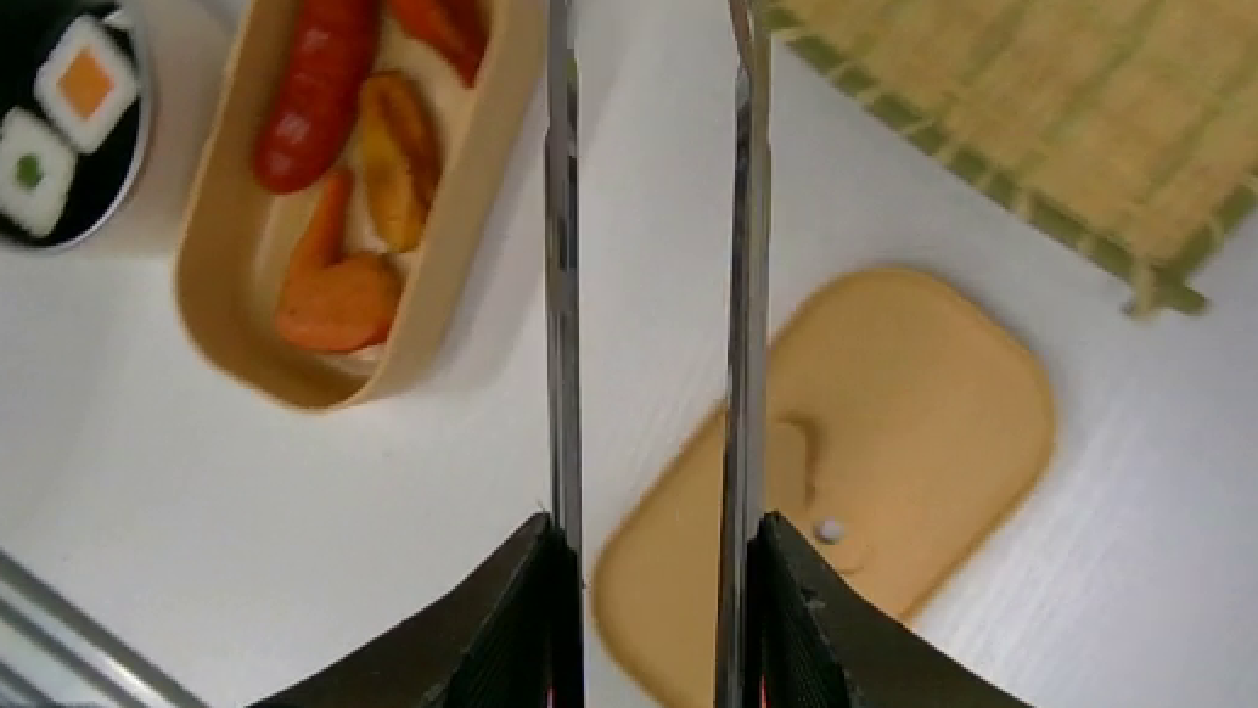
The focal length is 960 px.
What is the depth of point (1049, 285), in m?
0.319
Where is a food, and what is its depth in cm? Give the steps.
Location: (307, 127)
Endpoints: (286, 66), (358, 89)
Size in pixels = √((358 - 286)² + (89 - 66)²) = 76 px
Real size ≈ 2.7 cm
Distance = focal length · real size / size in pixels = 960 · 2.7 / 76 = 34.1 cm
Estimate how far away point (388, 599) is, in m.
0.404
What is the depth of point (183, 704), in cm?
44.0
